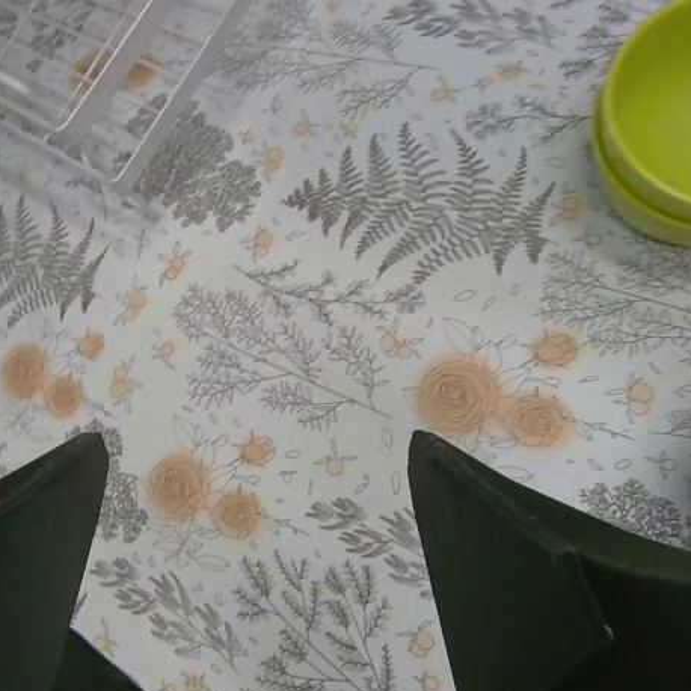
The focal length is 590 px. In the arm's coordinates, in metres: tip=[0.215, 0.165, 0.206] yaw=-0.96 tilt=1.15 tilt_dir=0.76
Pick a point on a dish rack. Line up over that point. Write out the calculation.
Dish rack: pixel (95, 101)
Going straight down, the gripper lands at: (369, 489)
Gap right in the picture ~ -0.119 m
Gap up in the picture ~ 0.196 m
Picture right, in the arm's axes = (cos(yaw), sin(yaw)) = (cos(-0.96), sin(-0.96)) = (0.574, -0.819)
Picture up, in the arm's axes = (-sin(yaw), cos(yaw)) = (0.819, 0.574)
Move = gap right * picture right + gap up * picture up = -0.119 * (0.574, -0.819) + 0.196 * (0.819, 0.574) = (0.092, 0.210) m
Target = tip + move = (0.215, 0.165) + (0.092, 0.210) = (0.307, 0.375) m
Distance to move = sqrt(0.092**2 + 0.210**2) = 0.229 m
Lined up already (within 0.02 m)? 0.229 >= 0.02, so no
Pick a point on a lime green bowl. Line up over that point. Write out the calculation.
Lime green bowl: pixel (672, 109)
Going straight down, the gripper lands at: (369, 489)
Gap right in the picture ~ 0.159 m
Gap up in the picture ~ 0.174 m
Picture right, in the arm's axes = (cos(yaw), sin(yaw)) = (cos(-0.96), sin(-0.96)) = (0.574, -0.819)
Picture up, in the arm's axes = (-sin(yaw), cos(yaw)) = (0.819, 0.574)
Move = gap right * picture right + gap up * picture up = 0.159 * (0.574, -0.819) + 0.174 * (0.819, 0.574) = (0.234, -0.030) m
Target = tip + move = (0.215, 0.165) + (0.234, -0.030) = (0.449, 0.135) m
Distance to move = sqrt(0.234**2 + (-0.030)**2) = 0.236 m
Lined up already (within 0.02 m)? 0.236 >= 0.02, so no
